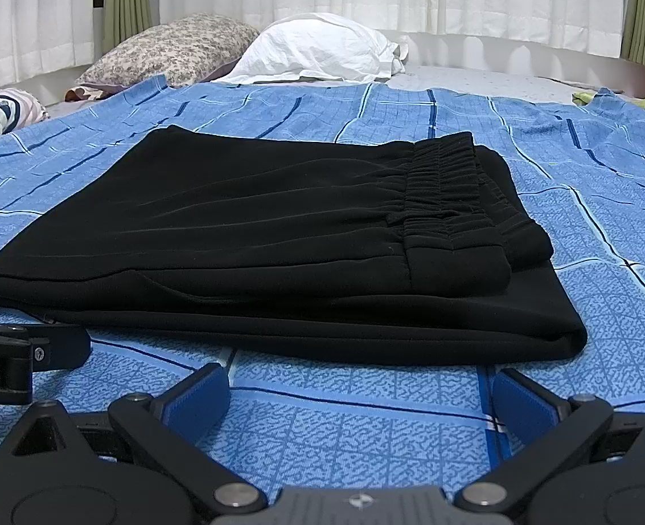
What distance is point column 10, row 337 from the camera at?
about 107 mm

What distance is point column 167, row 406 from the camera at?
about 90 mm

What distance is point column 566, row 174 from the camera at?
about 345 mm

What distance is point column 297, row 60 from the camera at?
about 1015 mm

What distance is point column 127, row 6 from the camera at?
about 1463 mm

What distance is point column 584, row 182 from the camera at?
about 324 mm

